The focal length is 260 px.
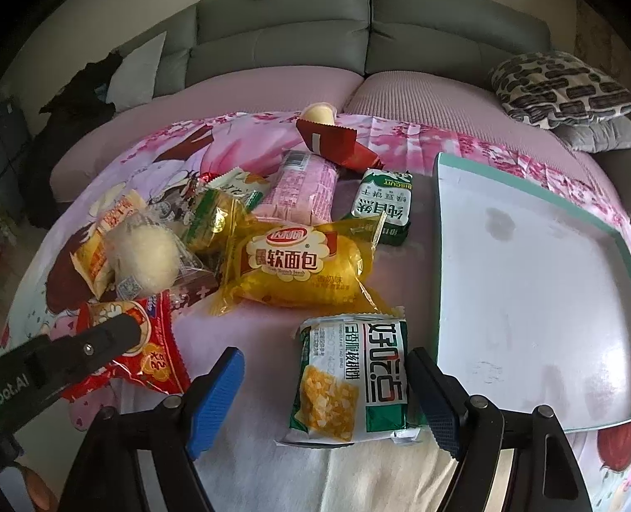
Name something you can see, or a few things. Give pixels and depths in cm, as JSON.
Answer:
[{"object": "white tray", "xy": [527, 279], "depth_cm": 15.3}, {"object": "green-and-white biscuit pack", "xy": [349, 374], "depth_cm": 10.5}]

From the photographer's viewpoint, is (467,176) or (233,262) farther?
(467,176)

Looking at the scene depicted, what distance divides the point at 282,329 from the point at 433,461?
0.119 metres

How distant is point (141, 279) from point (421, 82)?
72.8 cm

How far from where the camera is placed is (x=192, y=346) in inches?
5.72

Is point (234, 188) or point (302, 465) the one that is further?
point (234, 188)

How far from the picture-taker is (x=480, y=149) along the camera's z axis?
28.2 centimetres

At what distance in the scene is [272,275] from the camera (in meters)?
0.135

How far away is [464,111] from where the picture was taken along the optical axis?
382 millimetres

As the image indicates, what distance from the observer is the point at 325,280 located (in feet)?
0.428

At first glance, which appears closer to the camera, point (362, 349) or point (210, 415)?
point (210, 415)

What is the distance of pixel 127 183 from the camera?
0.272 m

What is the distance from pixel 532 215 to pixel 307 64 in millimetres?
895

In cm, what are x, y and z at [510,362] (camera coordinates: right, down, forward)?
(12.5, 6.4, 11.7)

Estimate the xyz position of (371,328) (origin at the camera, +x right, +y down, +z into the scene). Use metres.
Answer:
(0.027, 0.035, 0.119)

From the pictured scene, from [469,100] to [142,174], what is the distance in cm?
63.8

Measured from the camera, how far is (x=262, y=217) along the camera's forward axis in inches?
6.90

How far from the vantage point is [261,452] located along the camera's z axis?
0.342 feet
